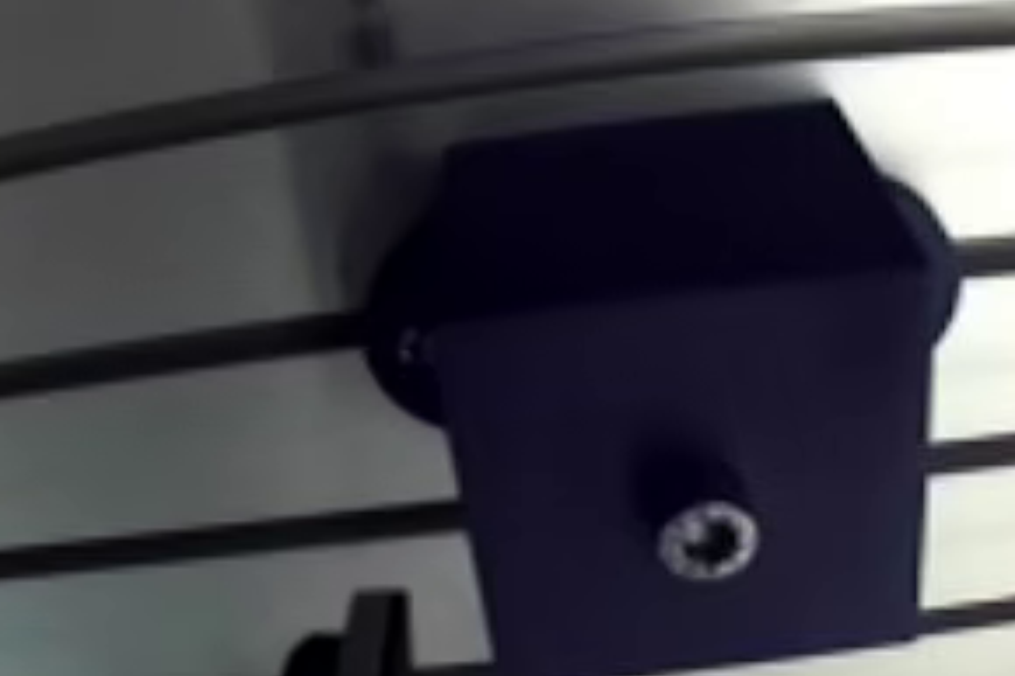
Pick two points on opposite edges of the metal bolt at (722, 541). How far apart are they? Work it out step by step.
True span ≈ 1.5 cm
Opposite edges: (659, 541), (757, 541)
Span in the image = 757 − 659 = 98 px
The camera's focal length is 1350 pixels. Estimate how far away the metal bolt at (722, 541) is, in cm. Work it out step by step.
Distance from the camera = focal length × true span ÷ span in the image = 1350 × 1.5 ÷ 98 = 20.7 cm
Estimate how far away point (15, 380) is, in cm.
28.6
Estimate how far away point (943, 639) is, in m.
0.32
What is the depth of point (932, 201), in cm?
25.4
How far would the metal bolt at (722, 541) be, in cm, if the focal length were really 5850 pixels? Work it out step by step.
Distance from the camera = focal length × true span ÷ span in the image = 5850 × 1.5 ÷ 98 = 89.5 cm
